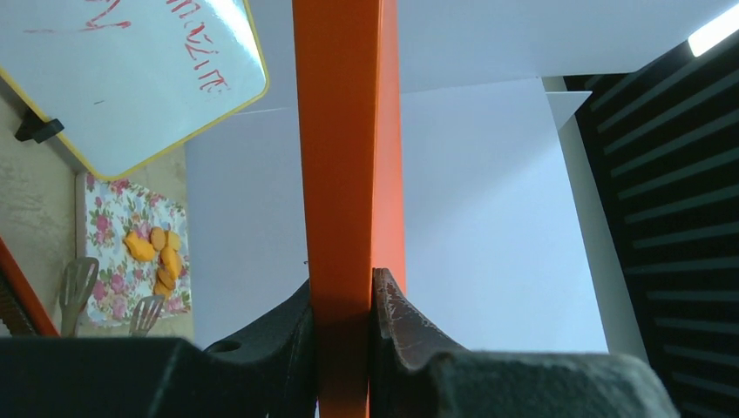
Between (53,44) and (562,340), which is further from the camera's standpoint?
(562,340)

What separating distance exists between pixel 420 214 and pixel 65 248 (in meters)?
0.649

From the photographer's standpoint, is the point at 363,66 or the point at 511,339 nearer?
the point at 363,66

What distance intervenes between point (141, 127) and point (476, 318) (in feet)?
2.363

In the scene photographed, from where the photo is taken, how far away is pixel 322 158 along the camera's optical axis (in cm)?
8.5

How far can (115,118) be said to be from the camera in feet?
1.484

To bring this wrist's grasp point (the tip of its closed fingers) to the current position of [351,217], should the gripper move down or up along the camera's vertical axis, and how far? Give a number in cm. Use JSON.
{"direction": "up", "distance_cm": 2.4}

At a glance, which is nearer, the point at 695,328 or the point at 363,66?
the point at 363,66

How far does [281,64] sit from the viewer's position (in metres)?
0.771

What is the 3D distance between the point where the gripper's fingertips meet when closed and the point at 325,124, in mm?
80

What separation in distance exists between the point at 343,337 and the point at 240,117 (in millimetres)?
916

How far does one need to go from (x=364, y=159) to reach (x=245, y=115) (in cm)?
92.4

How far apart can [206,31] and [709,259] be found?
246.3 centimetres

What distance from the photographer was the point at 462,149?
36.56 inches

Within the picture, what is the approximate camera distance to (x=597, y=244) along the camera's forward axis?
2.527m

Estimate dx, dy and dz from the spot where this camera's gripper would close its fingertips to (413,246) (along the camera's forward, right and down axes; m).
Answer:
(0.714, 0.096, 0.052)

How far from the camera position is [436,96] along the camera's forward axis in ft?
3.150

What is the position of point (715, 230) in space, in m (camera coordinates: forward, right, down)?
(1.855, 1.708, 0.089)

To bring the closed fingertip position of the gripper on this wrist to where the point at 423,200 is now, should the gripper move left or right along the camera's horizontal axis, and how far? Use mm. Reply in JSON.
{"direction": "right", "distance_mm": 122}

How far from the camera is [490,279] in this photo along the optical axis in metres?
0.854

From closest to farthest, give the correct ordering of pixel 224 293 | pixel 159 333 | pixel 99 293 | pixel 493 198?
pixel 99 293, pixel 159 333, pixel 224 293, pixel 493 198

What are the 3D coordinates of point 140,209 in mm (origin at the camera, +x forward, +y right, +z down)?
(612, -386, -5)

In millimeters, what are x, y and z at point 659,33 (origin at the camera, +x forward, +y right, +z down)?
(869, 667, -421)

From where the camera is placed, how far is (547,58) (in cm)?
90.0

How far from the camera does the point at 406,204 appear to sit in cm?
88.6

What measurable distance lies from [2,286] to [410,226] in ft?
2.259

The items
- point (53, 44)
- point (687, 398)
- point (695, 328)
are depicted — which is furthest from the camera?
point (687, 398)
